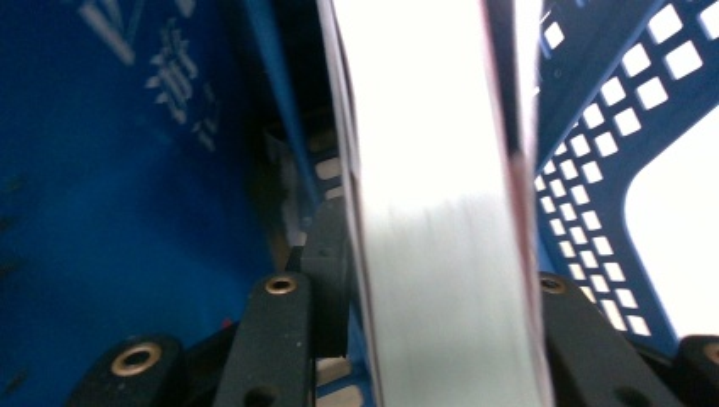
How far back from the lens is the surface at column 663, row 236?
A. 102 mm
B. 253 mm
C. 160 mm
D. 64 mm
B.
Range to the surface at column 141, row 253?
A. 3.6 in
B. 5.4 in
A.
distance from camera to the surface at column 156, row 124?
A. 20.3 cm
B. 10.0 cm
B.
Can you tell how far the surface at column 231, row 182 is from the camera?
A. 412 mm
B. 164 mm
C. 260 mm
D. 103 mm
B.
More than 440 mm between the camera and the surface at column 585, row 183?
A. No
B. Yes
A.
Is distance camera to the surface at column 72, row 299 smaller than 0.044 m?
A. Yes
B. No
B.
